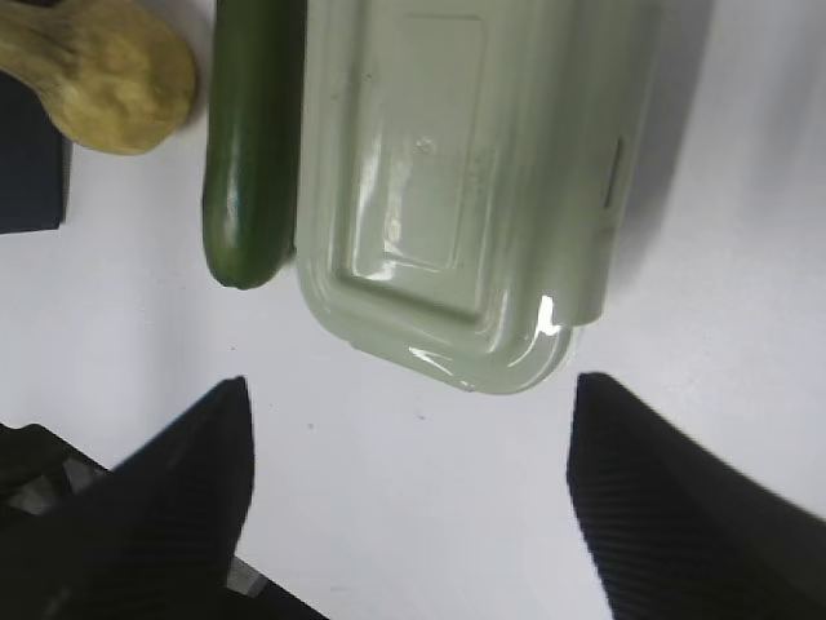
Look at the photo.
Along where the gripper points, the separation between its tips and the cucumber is 15.3 centimeters.
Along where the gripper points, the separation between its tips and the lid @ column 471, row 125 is 7.5 centimeters.
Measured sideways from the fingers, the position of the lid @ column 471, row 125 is 1.8 centimeters to the right.
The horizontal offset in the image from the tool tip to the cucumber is 5.9 centimeters to the left.
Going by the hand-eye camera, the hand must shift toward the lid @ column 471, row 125 up.
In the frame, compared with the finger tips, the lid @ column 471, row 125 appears higher.
